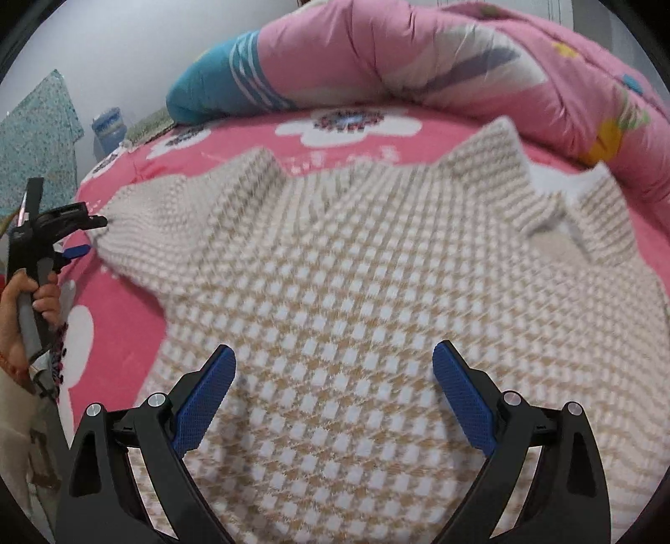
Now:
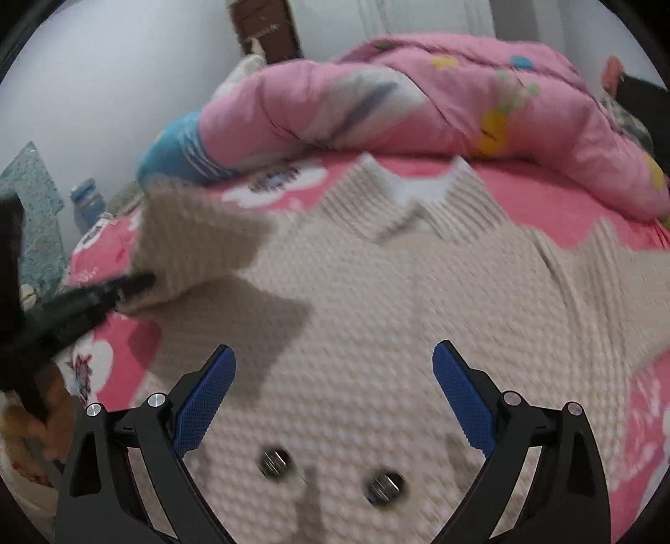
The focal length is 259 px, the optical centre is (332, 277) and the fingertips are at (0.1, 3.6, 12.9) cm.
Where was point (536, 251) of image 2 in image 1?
[659, 296]
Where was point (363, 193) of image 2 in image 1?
[501, 167]
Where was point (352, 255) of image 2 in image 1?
[502, 249]
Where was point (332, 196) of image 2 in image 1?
[463, 158]
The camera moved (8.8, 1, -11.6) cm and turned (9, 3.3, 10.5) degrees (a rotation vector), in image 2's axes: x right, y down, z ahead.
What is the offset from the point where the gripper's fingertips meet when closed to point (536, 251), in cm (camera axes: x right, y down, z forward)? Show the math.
In image 1: (659, 296)
Lens distortion: too large to triangulate
Depth by eye ≈ 21.0 cm
Right of the camera ≈ 21.6 cm
Down from the camera ≈ -2.7 cm
From the fingertips = (right, down, depth) − fingertips = (21.6, -2.7, 21.0) − (0.1, 3.6, 12.9) = (21.5, -6.3, 8.1) cm
Between the fingers? no
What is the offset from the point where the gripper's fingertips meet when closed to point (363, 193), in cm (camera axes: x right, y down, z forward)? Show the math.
In image 1: (501, 167)
Lens distortion: too large to triangulate
Depth by eye ≈ 32.4 cm
Right of the camera ≈ 4.1 cm
Down from the camera ≈ -10.9 cm
From the fingertips = (right, down, depth) − fingertips = (4.1, -10.9, 32.4) − (0.1, 3.6, 12.9) = (4.0, -14.5, 19.5) cm
Between the fingers? no
